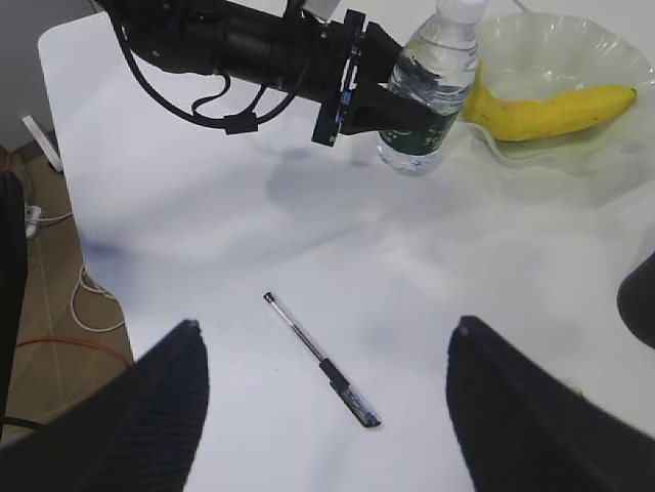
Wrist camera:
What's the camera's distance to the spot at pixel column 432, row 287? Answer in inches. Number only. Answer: 18.6
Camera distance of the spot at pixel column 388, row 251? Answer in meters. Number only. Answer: 0.496
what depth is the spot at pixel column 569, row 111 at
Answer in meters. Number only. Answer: 0.525
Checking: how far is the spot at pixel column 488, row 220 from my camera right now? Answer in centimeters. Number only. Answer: 50.8
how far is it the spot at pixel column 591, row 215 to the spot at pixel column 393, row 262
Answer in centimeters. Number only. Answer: 20.3
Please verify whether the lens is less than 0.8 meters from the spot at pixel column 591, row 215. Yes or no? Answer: yes
